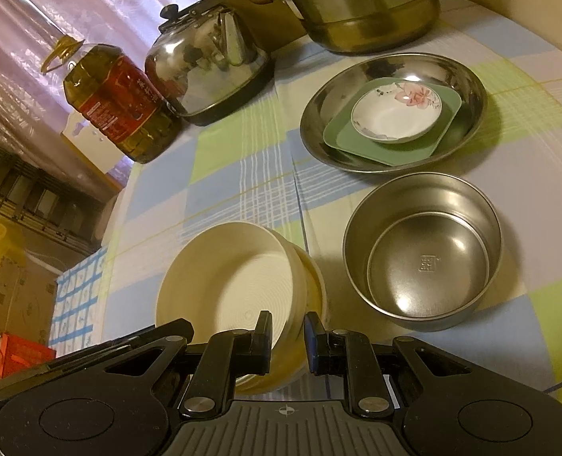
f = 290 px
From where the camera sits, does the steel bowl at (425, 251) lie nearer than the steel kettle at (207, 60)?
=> yes
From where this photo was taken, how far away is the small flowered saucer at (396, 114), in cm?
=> The depth is 31.0 centimeters.
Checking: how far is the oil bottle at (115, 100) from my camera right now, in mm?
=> 482 millimeters from the camera.
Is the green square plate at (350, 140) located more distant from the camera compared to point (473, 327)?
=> yes
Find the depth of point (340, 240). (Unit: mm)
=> Maybe 274 millimeters.
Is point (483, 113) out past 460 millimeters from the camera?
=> no
